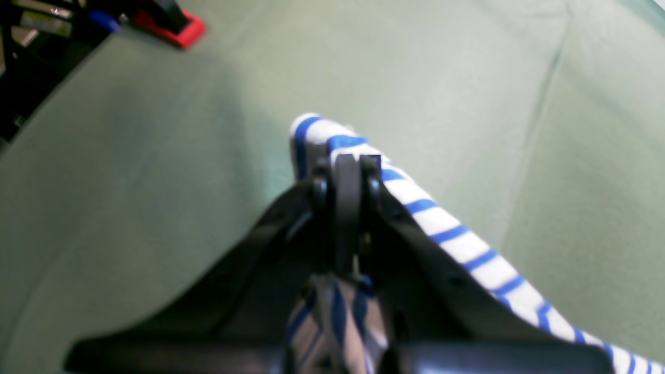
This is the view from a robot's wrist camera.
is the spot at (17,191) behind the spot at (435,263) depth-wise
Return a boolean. true
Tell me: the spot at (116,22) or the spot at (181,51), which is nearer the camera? the spot at (181,51)
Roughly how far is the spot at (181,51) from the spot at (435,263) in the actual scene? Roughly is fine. 261mm
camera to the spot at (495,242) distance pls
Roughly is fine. 176mm
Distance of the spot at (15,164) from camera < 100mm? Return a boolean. false
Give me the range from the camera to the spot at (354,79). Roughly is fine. 222mm
